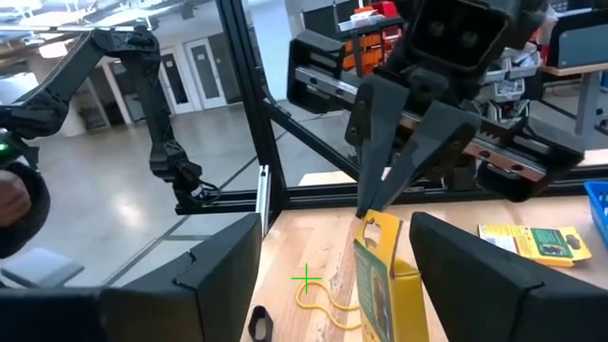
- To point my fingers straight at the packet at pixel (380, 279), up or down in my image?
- Down.
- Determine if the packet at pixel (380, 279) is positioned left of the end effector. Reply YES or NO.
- NO.
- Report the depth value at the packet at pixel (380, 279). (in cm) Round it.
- 11 cm.
